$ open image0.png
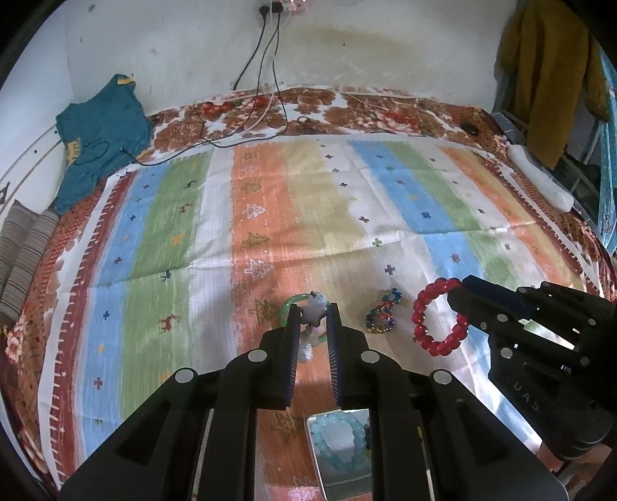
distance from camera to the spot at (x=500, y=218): 45.6 centimetres
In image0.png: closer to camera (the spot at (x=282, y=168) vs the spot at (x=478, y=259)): the spot at (x=478, y=259)
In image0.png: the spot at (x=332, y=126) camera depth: 66.3 centimetres
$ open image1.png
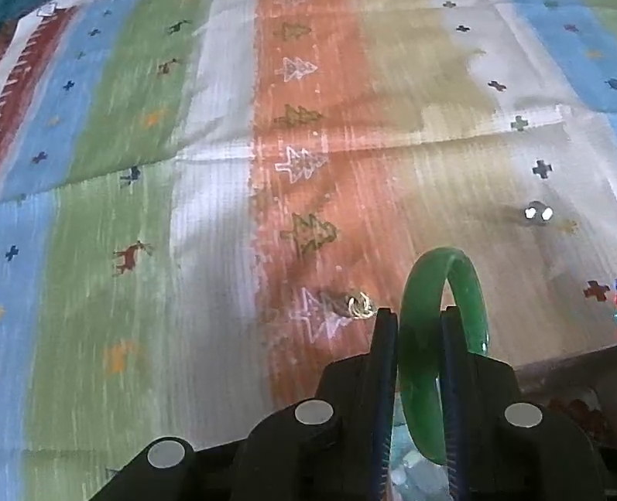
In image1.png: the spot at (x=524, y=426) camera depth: 7.0 centimetres
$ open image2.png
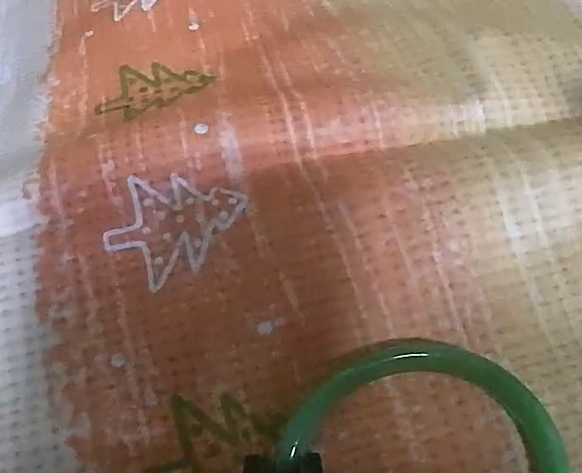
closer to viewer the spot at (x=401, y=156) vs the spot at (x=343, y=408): the spot at (x=343, y=408)
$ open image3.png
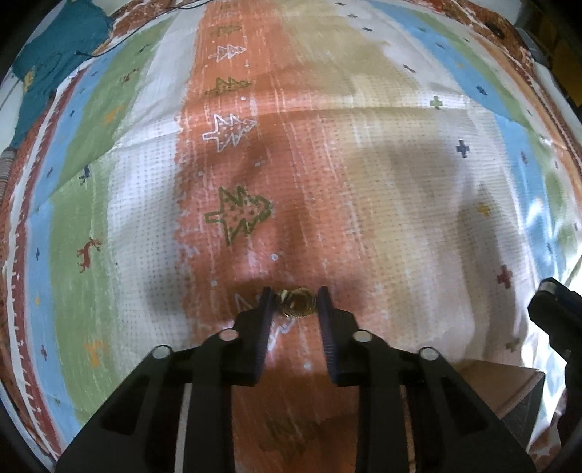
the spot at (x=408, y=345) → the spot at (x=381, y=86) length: 20.6 centimetres
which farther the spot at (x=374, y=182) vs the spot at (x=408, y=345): the spot at (x=374, y=182)
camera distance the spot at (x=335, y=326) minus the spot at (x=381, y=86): -6.9 centimetres
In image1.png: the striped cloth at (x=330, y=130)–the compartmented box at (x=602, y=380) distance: 28.2 centimetres
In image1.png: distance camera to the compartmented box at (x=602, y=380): 21.6 centimetres
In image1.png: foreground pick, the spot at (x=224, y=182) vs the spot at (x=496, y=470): the spot at (x=496, y=470)
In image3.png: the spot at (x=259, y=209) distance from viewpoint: 13.0 centimetres
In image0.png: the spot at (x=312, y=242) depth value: 36.8 centimetres
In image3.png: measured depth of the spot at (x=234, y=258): 12.2 centimetres
